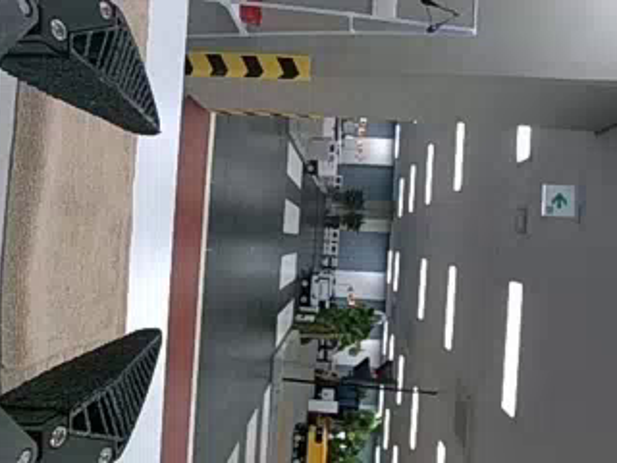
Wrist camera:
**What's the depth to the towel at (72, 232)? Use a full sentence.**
From the viewpoint of this photo, the towel at (72, 232) is 37.1 cm away.

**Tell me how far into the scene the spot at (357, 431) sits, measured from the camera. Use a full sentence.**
The distance between the lens and the spot at (357, 431) is 1052.0 cm.

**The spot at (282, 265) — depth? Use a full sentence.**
The spot at (282, 265) appears at a camera distance of 671.4 cm.

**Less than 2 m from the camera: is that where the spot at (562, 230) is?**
no

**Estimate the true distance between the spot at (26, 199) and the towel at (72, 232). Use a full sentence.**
The actual distance between the spot at (26, 199) and the towel at (72, 232) is close to 5.9 cm.

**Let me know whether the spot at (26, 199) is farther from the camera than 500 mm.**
no

